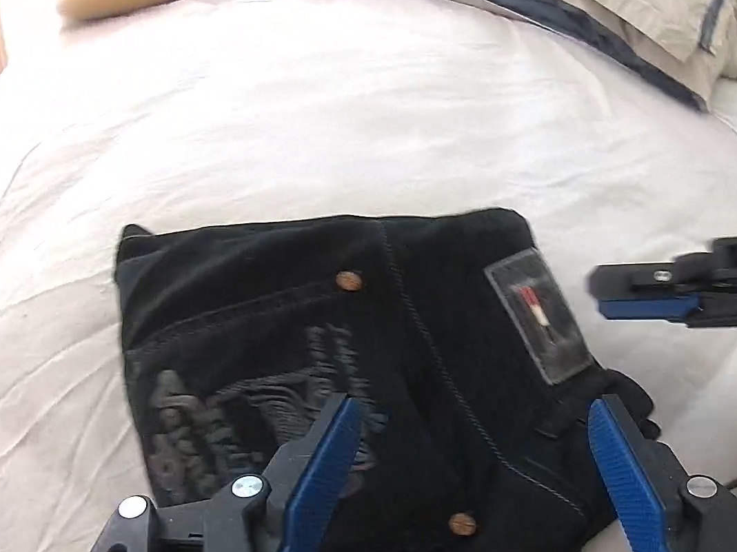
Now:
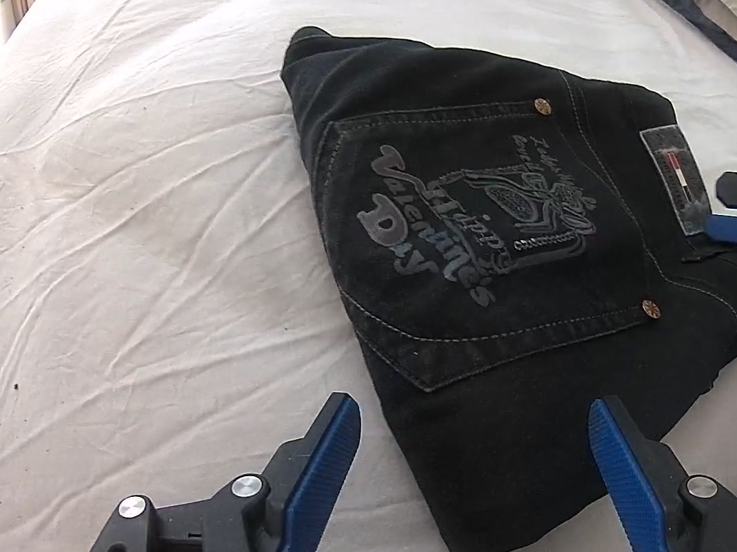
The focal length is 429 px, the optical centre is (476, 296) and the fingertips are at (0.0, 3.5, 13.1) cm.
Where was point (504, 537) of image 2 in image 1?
out of view
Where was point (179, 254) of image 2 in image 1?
[63, 471]
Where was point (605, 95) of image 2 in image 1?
[438, 238]
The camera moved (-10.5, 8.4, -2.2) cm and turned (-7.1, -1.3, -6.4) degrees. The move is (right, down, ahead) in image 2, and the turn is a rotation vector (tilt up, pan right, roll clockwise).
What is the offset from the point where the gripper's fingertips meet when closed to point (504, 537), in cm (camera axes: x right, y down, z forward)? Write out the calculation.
Same point in image 1: out of view, so can't triangulate
Estimated depth ≈ 16.3 cm
Right of the camera ≈ 1.2 cm
Down from the camera ≈ 10.4 cm
Offset = (right, down, depth) - fingertips = (1.2, 10.4, 16.3) - (0.0, 3.5, 13.1) = (1.2, 6.9, 3.2) cm
Is that point where the fingertips would close? no
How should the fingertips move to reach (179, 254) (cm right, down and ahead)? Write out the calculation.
Same point in image 1: (63, 471)
Lens distortion: too large to triangulate
Estimated depth ≈ 19.3 cm
Right of the camera ≈ -16.2 cm
Down from the camera ≈ -2.3 cm
Offset = (right, down, depth) - fingertips = (-16.2, -2.3, 19.3) - (0.0, 3.5, 13.1) = (-16.2, -5.8, 6.2) cm
Is that point where the fingertips would close? no
